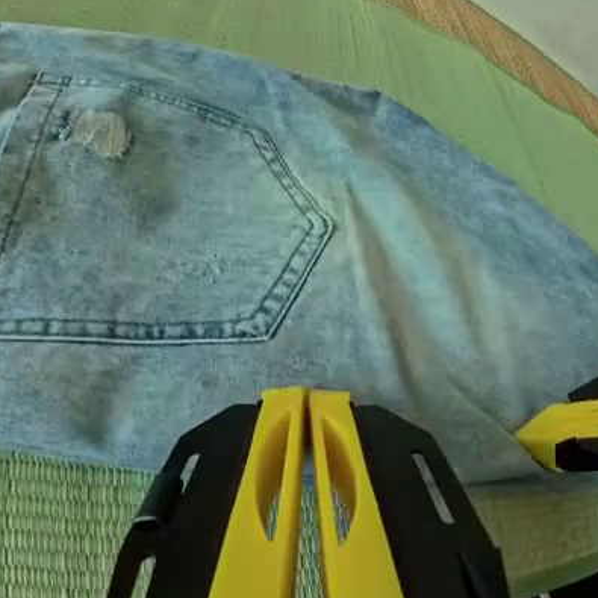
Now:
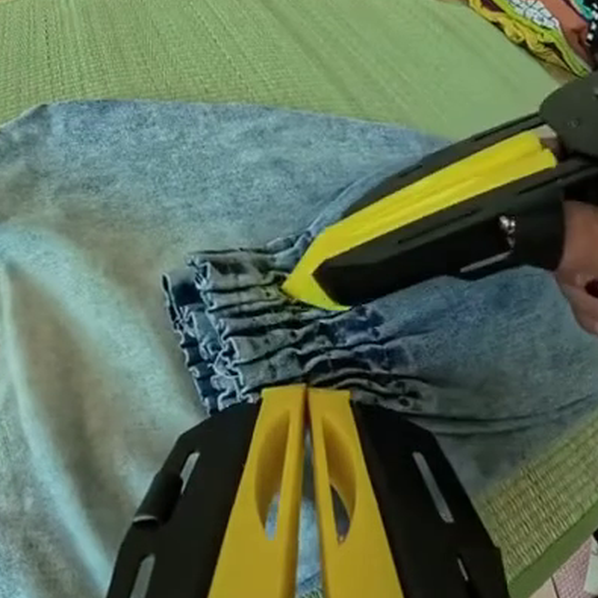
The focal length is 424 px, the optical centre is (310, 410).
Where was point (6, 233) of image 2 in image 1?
[358, 159]
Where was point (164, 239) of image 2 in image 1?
[445, 230]
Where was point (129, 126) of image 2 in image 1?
[427, 143]
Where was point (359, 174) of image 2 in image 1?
[553, 254]
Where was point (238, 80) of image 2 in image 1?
[483, 149]
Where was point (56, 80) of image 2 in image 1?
[363, 72]
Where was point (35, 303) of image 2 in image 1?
[362, 218]
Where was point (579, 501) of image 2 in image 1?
out of view
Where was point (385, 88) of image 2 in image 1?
[567, 202]
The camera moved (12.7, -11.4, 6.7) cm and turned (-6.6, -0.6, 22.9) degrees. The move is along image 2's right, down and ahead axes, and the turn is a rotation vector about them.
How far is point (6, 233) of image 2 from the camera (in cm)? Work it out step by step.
In image 1: (358, 159)
Lens distortion: too large to triangulate
Depth by eye ≈ 19.1 cm
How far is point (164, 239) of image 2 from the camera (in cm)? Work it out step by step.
In image 1: (445, 230)
Lens distortion: too large to triangulate
Depth by eye ≈ 23.2 cm
